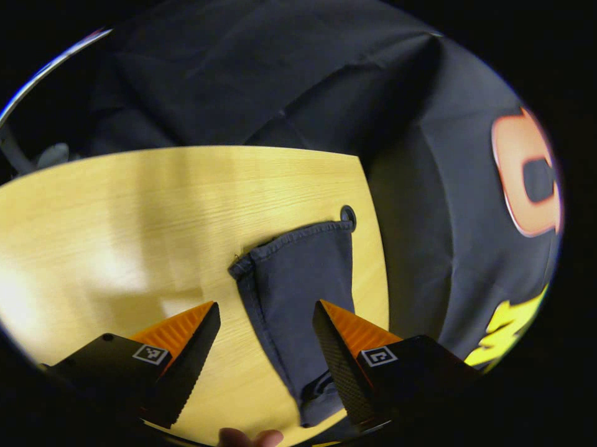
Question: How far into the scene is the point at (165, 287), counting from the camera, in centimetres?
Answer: Roughly 14.7 centimetres from the viewpoint.

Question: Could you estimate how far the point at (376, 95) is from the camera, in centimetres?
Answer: The camera is 36.1 centimetres from the point at (376, 95).

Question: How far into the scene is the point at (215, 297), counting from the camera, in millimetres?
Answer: Maybe 182 millimetres.

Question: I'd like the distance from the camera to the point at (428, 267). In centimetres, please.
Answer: The depth is 37.7 centimetres.

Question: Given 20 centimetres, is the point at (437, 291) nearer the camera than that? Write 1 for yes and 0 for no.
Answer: 0

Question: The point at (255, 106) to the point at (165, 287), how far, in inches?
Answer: I'd say 22.3 inches.

